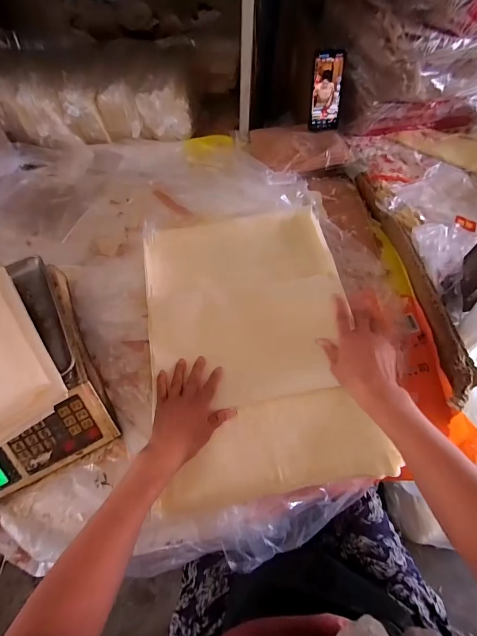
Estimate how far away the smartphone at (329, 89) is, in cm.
76.3
